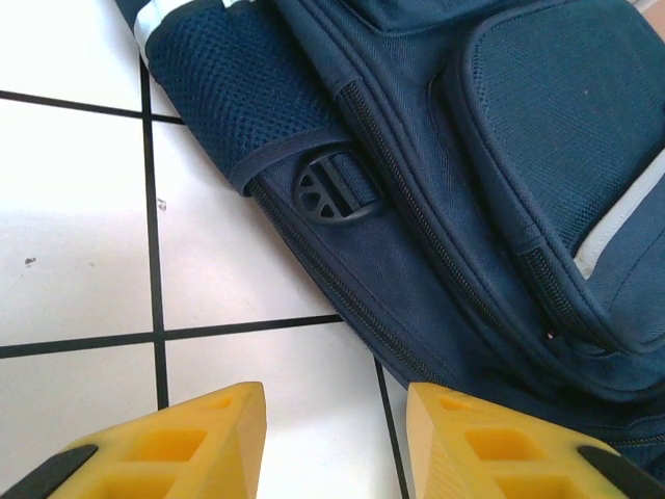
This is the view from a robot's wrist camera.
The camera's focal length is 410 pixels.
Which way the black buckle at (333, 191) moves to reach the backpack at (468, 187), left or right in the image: right.
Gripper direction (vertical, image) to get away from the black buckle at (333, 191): down.
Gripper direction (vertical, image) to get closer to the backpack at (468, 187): up.
